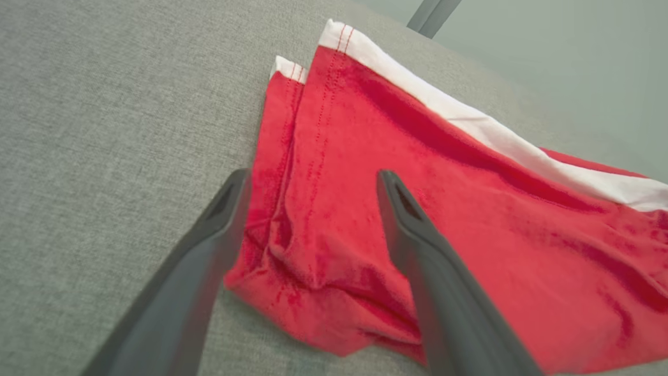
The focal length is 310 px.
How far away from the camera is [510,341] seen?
0.203 feet

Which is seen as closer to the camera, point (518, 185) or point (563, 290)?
point (563, 290)

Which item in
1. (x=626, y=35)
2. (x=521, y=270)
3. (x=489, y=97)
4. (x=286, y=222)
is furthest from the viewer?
(x=626, y=35)

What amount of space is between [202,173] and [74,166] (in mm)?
48

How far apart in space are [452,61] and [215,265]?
339 mm

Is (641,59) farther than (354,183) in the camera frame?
Yes

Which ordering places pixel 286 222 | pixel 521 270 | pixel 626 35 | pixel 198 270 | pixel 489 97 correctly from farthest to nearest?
pixel 626 35
pixel 489 97
pixel 521 270
pixel 286 222
pixel 198 270

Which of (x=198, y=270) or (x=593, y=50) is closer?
(x=198, y=270)

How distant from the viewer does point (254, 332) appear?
11.6 cm

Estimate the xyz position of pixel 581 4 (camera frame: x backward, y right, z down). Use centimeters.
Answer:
(-59.1, 47.7, -35.2)

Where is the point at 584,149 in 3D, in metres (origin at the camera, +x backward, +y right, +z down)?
(-0.364, 0.280, -0.043)

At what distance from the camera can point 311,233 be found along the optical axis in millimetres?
129

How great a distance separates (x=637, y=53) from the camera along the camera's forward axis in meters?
0.67

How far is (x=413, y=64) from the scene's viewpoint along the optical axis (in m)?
0.28

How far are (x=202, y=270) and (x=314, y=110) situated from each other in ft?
0.37

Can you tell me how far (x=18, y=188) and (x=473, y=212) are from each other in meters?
0.21

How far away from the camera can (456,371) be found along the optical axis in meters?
0.06

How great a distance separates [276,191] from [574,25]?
0.78 meters

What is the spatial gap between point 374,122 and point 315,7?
0.507 ft

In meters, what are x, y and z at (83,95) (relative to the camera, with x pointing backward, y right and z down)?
(-0.121, -0.109, -0.040)

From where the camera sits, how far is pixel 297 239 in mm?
124

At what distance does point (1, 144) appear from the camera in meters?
0.10

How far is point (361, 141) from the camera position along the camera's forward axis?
172 mm
